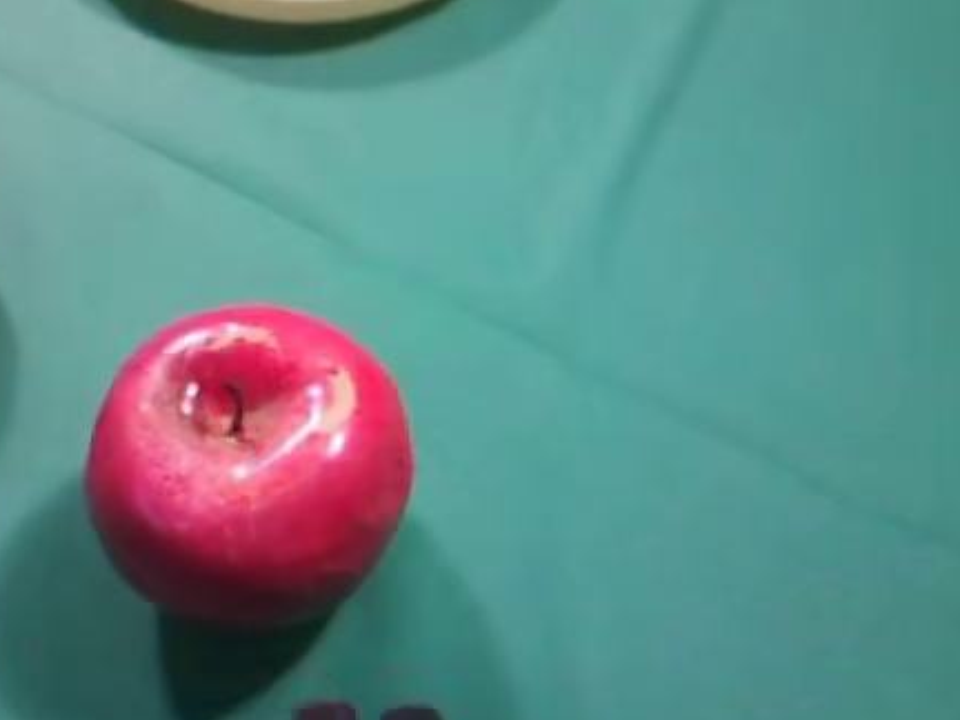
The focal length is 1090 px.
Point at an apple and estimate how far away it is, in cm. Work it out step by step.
Location: (252, 441)
Opposite edges: (198, 621), (300, 315)
Apparent size = sqrt((300 - 198)^2 + (621 - 315)^2) = 323 px
Actual size ≈ 7.4 cm
Distance = focal length * actual size / apparent size = 1090 * 7.4 / 323 = 25.0 cm
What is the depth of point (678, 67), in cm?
37.3
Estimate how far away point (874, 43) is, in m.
0.379
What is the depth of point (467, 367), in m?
0.324
